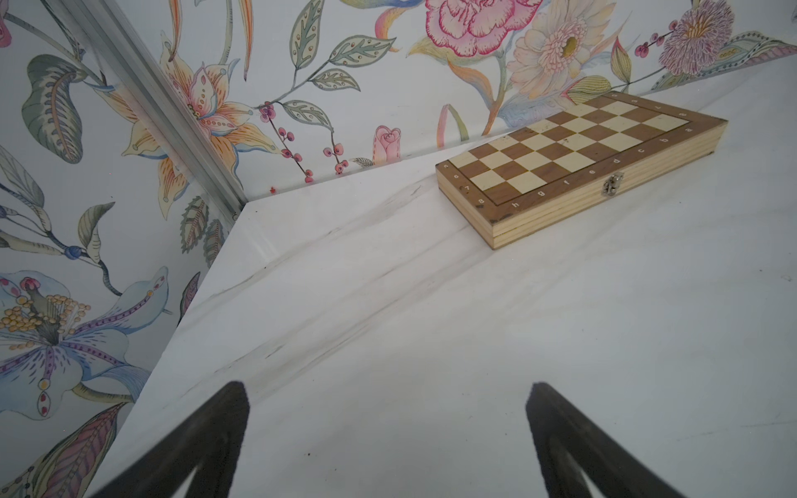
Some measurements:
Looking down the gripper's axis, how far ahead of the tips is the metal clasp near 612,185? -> 0.182 m
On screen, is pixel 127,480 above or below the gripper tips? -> below
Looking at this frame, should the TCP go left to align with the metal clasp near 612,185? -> no
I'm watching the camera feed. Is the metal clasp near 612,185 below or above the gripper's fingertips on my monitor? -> above
